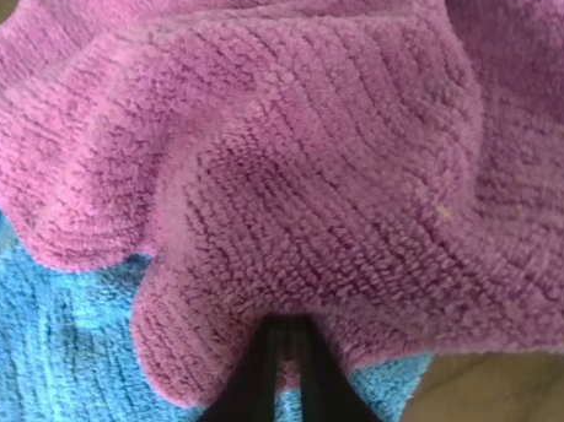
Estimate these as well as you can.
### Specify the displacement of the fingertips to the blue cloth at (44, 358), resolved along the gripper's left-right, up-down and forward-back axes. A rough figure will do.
Left 3 in, then down 2 in, then forward 1 in

